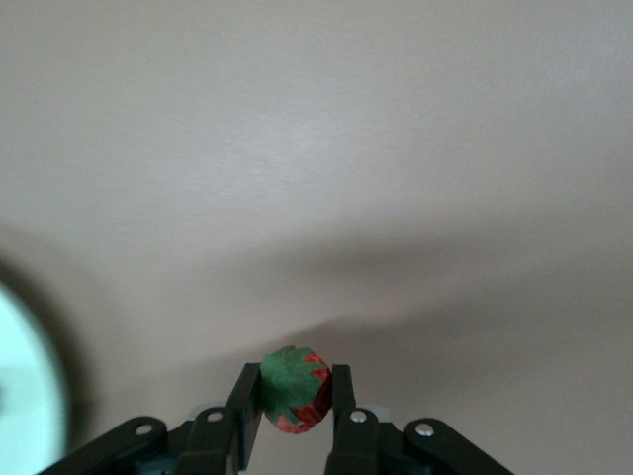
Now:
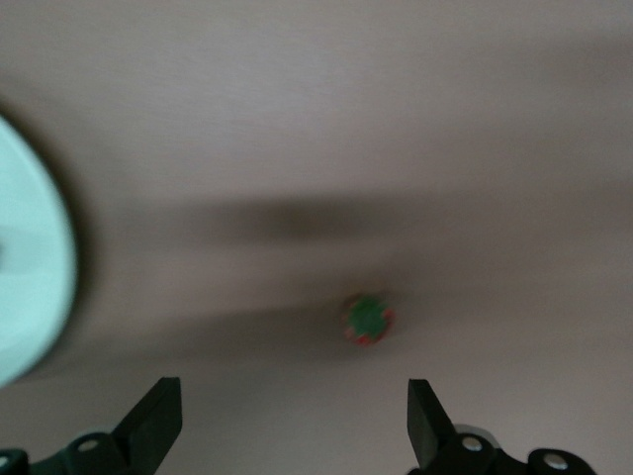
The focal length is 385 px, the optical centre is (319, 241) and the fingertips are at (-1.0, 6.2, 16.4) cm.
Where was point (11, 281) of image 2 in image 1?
[13, 423]
